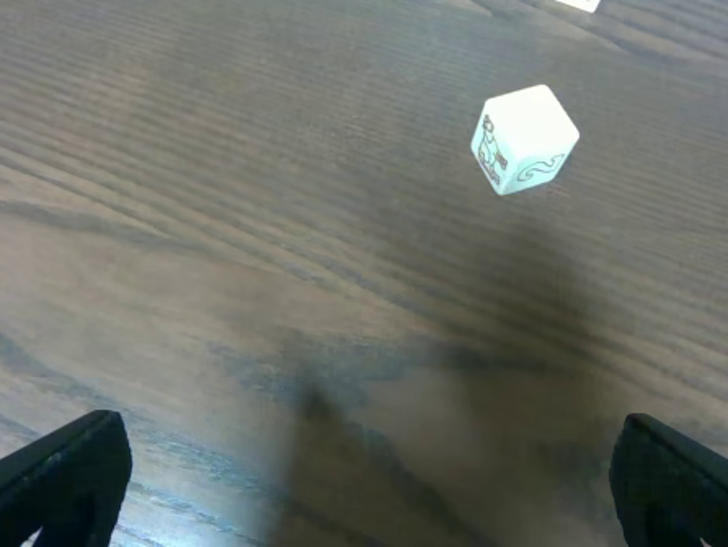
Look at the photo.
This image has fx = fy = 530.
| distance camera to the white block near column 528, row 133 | 20.8 cm |
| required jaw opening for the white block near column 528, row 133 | 3.9 cm |
